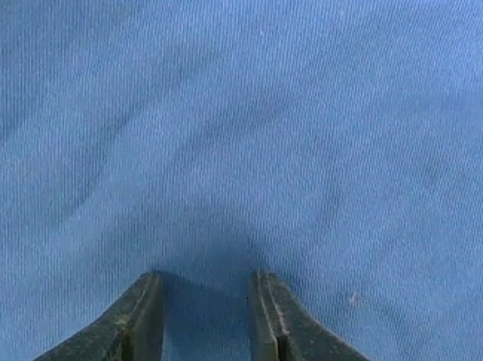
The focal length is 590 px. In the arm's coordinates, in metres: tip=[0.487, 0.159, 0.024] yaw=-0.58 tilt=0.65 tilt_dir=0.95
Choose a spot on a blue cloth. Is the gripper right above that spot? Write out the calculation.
Blue cloth: at (400, 82)
Where the gripper would land: (206, 282)
Offset right in the picture ≈ 0.044 m
Offset up in the picture ≈ 0.050 m
Picture right, in the arm's axes = (cos(yaw), sin(yaw)) = (cos(-0.58), sin(-0.58)) = (0.836, -0.548)
Picture up, in the arm's axes = (-sin(yaw), cos(yaw)) = (0.548, 0.836)
Move = offset right × picture right + offset up × picture up = 0.044 × (0.836, -0.548) + 0.050 × (0.548, 0.836) = (0.064, 0.018) m
Goal = tip + move = (0.487, 0.159) + (0.064, 0.018) = (0.551, 0.177) m
Distance to move = √(0.064² + 0.018²) = 0.066 m
Lined up (within 0.02 m)? 0.066 ≥ 0.02, so no
